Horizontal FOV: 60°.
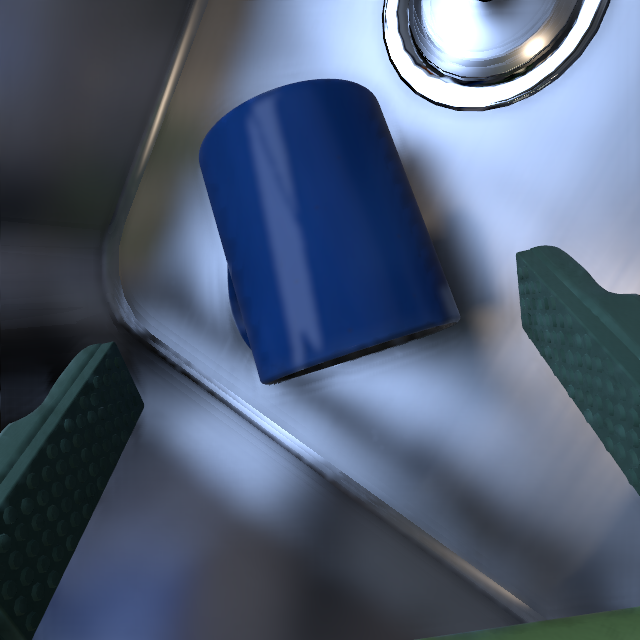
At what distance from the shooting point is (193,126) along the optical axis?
0.959 ft

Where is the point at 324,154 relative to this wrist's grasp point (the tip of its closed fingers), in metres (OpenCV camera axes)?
(0.002, -0.059, 0.039)

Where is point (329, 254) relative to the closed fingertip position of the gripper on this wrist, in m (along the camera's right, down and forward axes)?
(0.004, -0.025, 0.034)

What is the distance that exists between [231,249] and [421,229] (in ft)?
0.227

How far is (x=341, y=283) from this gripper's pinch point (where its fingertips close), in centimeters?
3.7

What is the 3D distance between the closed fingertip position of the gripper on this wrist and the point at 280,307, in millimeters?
42

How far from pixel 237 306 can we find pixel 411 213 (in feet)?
0.351

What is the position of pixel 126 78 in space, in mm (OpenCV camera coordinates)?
(-97, -121, 278)

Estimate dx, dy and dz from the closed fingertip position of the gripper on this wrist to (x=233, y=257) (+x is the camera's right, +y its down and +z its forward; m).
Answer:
(-0.031, -0.027, 0.055)

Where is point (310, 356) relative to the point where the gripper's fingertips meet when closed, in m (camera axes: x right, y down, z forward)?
(-0.002, 0.008, 0.034)

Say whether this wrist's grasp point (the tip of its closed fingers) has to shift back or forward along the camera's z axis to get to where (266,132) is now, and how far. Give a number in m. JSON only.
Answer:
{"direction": "forward", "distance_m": 0.041}

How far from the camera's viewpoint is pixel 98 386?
133 millimetres

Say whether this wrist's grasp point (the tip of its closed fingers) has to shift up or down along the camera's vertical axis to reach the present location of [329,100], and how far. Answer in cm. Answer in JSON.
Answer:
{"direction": "up", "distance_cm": 7.9}

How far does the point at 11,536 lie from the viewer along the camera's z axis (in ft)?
0.315

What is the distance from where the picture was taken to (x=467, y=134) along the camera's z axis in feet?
0.764

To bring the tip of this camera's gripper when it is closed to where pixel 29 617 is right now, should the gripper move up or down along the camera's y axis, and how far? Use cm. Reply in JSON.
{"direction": "down", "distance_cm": 4.7}

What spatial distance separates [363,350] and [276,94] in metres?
0.115

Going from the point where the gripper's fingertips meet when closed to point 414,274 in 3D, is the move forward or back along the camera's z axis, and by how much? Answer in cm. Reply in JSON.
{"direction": "forward", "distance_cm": 4.0}

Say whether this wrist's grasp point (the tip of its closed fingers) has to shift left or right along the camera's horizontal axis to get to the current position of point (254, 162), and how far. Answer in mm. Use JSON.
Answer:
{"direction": "left", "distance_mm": 22}

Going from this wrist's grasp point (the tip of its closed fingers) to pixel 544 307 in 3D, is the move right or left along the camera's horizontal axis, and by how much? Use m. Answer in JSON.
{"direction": "right", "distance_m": 0.049}
